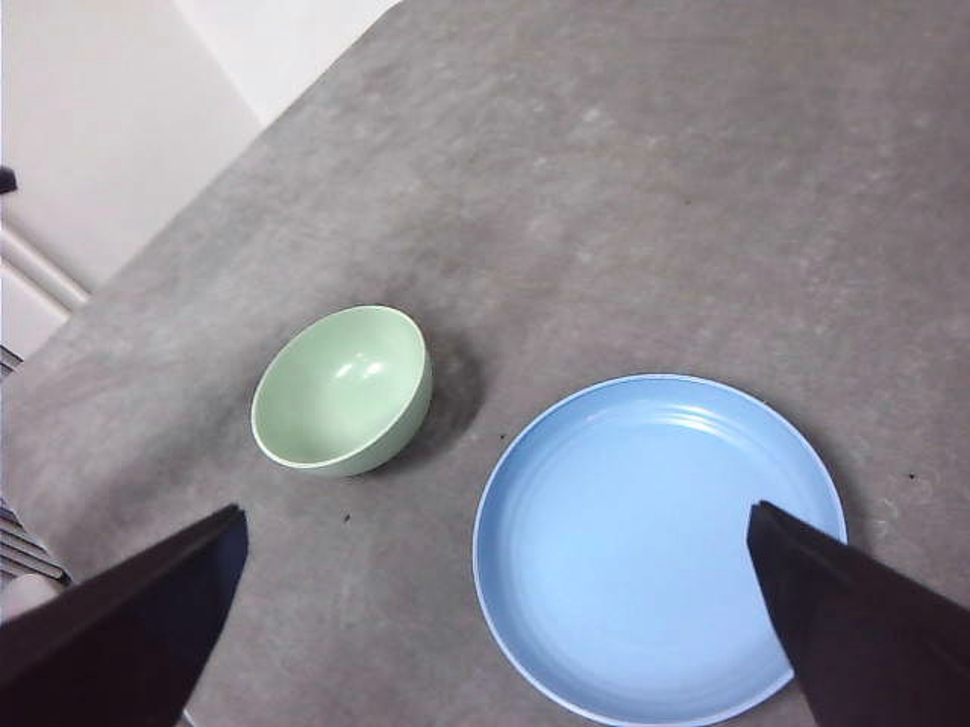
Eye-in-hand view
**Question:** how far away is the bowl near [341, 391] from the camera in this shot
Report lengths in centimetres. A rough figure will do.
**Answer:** ~54 centimeters

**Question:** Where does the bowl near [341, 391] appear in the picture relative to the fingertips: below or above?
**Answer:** above

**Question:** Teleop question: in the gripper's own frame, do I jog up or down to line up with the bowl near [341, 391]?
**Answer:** down

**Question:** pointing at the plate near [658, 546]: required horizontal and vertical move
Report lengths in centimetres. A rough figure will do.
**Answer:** right: 9 centimeters / down: 17 centimeters

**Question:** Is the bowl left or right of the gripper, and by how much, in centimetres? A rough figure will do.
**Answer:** left: 12 centimeters

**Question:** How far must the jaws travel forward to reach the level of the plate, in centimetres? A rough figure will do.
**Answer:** ~22 centimeters

